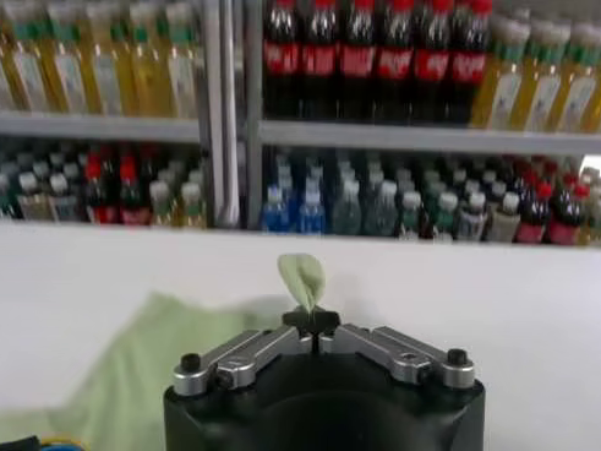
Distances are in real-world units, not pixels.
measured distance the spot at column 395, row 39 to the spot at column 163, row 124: 18.4 in
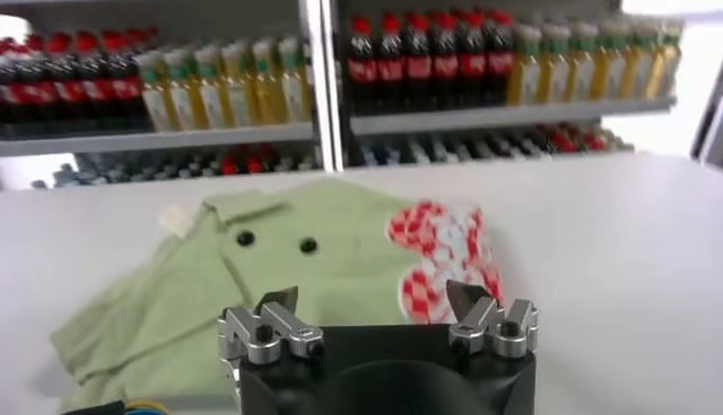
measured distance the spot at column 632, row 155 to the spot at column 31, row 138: 53.6 in
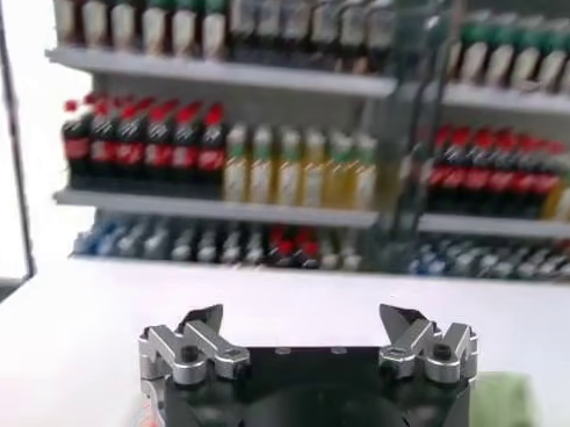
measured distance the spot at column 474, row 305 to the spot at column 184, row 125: 31.7 in
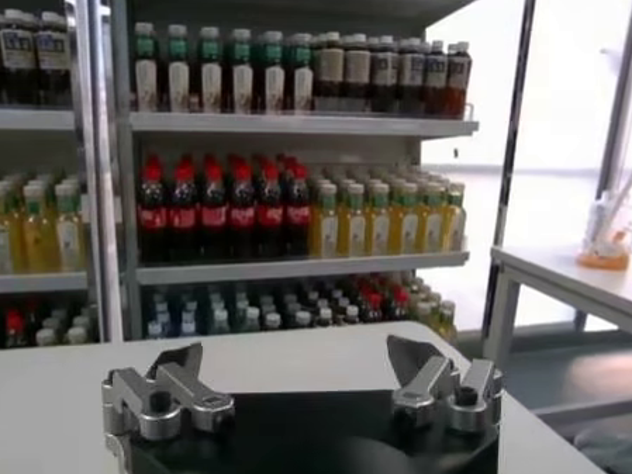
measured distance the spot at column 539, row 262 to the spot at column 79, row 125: 39.8 in
